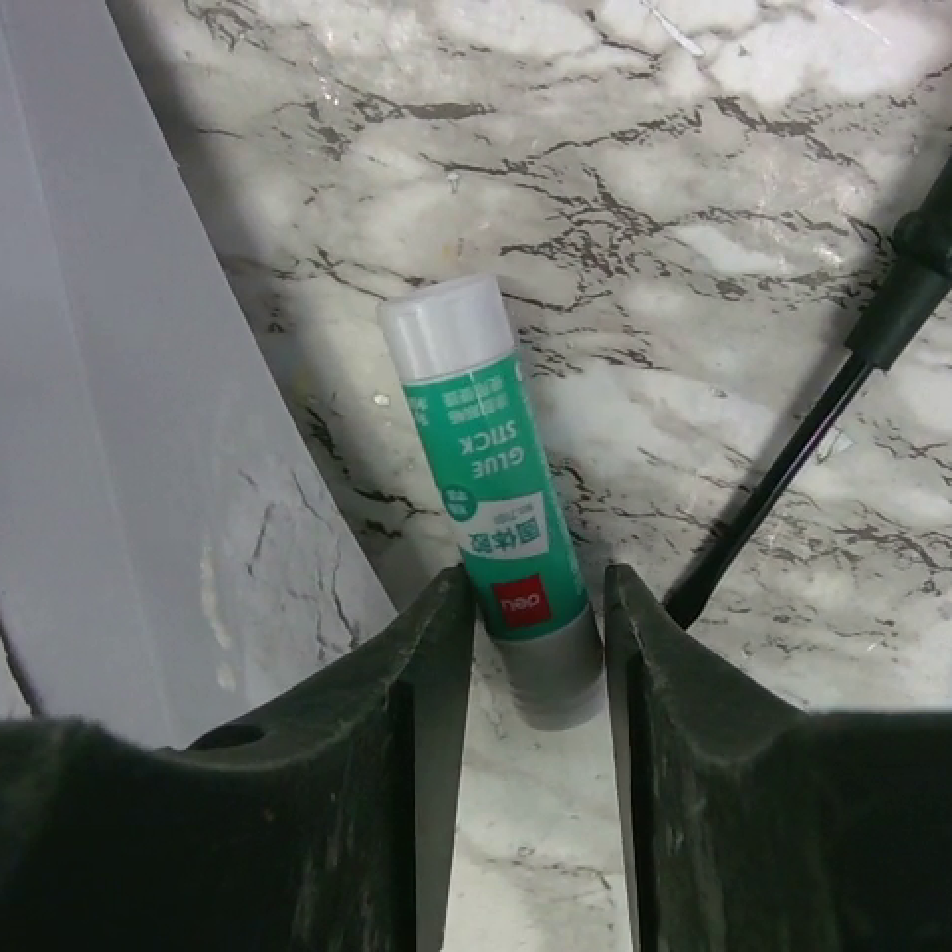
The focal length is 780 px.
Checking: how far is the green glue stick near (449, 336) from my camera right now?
12cm.
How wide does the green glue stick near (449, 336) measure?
About 2cm, judging by the image.
